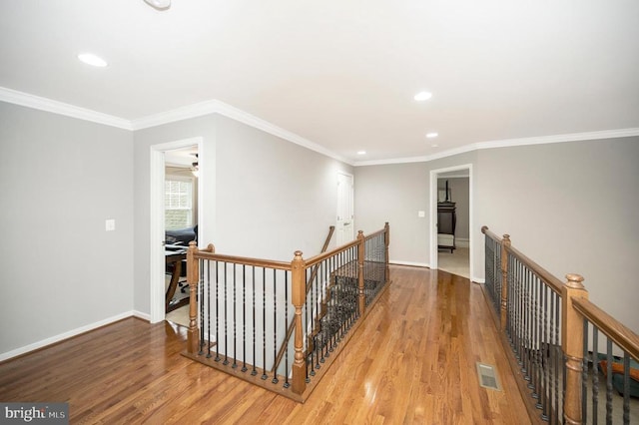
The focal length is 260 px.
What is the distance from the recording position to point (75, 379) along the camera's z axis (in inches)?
86.9

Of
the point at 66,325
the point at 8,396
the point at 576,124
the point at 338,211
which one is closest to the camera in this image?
the point at 8,396

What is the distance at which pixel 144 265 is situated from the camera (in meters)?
3.36

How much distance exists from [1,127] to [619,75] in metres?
5.59

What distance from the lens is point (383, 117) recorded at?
3316 millimetres

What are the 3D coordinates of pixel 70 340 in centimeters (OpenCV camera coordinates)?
(-272, 140, 286)

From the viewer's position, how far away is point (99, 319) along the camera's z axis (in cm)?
315

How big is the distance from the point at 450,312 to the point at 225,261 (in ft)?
9.76

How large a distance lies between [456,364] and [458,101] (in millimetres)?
2619

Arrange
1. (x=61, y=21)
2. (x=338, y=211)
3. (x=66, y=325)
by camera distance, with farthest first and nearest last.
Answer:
1. (x=338, y=211)
2. (x=66, y=325)
3. (x=61, y=21)

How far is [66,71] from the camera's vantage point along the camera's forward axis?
2.15m

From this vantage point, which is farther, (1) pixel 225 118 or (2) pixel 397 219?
(2) pixel 397 219

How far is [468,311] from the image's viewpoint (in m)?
3.52

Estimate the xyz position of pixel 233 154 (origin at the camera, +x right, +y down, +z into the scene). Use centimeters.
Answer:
(-99, -67, 302)

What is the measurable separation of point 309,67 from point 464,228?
883cm

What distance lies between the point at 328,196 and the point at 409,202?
200 cm

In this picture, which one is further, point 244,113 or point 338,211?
point 338,211

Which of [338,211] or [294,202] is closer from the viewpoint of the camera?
[294,202]

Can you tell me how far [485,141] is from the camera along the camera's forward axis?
179 inches

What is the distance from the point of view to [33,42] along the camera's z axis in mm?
1772

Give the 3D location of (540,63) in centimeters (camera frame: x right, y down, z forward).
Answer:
(175, -118, 207)

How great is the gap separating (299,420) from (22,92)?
150 inches

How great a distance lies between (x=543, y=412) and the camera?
67.5 inches
